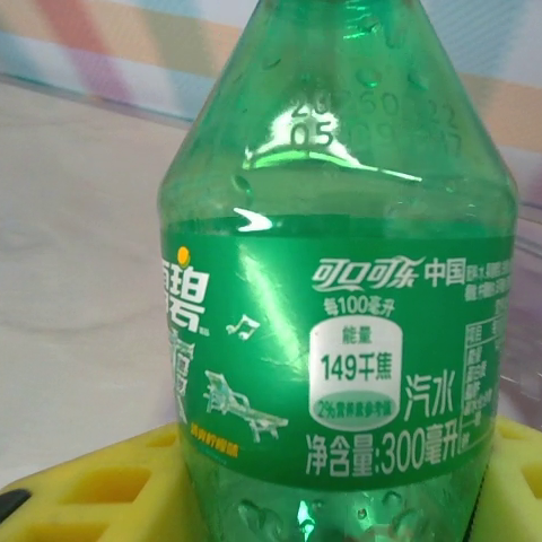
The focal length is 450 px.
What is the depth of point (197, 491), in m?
0.071
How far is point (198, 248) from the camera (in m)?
0.061
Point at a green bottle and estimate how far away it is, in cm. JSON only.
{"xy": [337, 198], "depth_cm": 5.8}
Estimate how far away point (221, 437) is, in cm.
6.2
